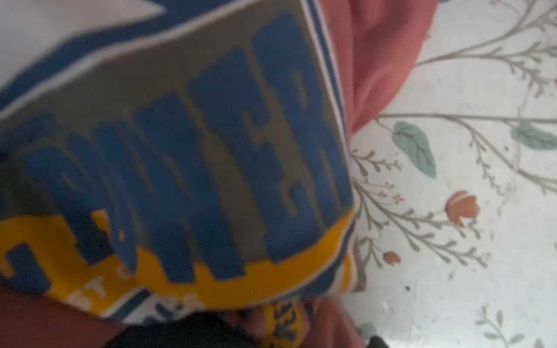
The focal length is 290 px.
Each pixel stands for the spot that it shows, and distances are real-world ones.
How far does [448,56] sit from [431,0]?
2.2cm

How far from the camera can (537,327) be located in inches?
4.18

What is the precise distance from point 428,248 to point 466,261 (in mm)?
14

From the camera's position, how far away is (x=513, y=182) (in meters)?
0.107

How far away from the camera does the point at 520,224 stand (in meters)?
0.107

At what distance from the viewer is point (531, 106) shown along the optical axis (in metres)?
0.106

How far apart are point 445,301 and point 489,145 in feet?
0.184

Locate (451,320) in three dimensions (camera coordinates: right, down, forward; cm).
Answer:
(6.5, 5.2, 11.1)

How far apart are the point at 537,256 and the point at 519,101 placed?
0.171ft

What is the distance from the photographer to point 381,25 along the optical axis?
3.76 inches

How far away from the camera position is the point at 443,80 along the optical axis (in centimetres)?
11.0

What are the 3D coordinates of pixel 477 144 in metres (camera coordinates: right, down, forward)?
(0.072, -0.010, 0.109)

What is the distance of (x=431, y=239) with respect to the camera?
0.112 metres

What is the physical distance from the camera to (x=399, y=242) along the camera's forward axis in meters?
0.113

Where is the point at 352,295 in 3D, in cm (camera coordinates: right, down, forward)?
(2.9, 4.6, 11.7)

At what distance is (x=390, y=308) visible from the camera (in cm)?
11.4

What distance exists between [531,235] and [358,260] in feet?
0.199
